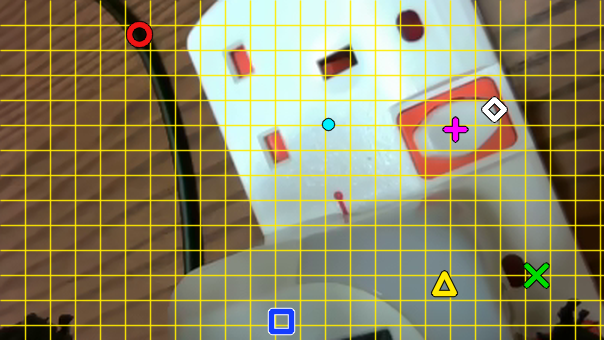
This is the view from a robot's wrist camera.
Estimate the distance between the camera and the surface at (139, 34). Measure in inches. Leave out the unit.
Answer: 6.2
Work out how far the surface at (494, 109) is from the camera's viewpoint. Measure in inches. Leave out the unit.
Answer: 3.9
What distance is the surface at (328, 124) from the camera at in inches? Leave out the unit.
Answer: 4.3
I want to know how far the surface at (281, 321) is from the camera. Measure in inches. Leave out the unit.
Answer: 3.3
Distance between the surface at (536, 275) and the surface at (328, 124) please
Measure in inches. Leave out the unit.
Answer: 2.1
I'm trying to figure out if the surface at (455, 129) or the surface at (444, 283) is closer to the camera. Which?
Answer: surface at (444, 283)
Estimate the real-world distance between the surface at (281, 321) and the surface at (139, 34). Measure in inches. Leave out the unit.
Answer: 4.4
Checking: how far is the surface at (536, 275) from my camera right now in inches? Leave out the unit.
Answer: 3.9
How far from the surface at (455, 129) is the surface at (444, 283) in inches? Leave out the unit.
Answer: 1.5
